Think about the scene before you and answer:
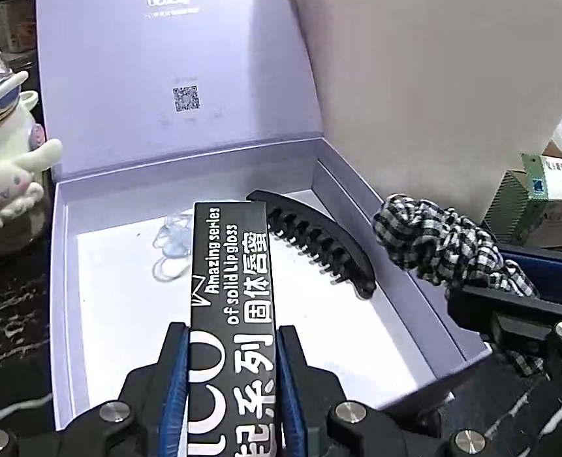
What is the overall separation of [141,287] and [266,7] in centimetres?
25.5

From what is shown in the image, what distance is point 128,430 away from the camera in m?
0.071

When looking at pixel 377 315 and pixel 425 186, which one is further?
pixel 425 186

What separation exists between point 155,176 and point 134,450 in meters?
0.254

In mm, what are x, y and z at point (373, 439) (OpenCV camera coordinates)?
(20, 42, 72)

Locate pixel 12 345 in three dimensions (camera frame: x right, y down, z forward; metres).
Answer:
(-0.183, 0.082, 0.223)

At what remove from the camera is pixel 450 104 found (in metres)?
0.285

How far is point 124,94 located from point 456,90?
0.256 m

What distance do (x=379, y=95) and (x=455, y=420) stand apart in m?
0.244

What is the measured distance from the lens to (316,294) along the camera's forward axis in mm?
284

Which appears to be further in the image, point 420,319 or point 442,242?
point 420,319

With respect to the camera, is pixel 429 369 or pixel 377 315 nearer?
pixel 429 369

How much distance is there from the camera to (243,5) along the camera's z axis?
30.5cm

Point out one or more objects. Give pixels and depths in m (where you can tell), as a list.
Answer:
- long black lip-gloss carton [233,345]: 0.109 m
- open lilac gift box [73,286]

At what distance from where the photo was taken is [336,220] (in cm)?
34.0

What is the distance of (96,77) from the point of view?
0.883ft

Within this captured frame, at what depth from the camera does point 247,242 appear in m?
0.129

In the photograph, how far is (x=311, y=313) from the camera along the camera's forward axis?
0.271 metres
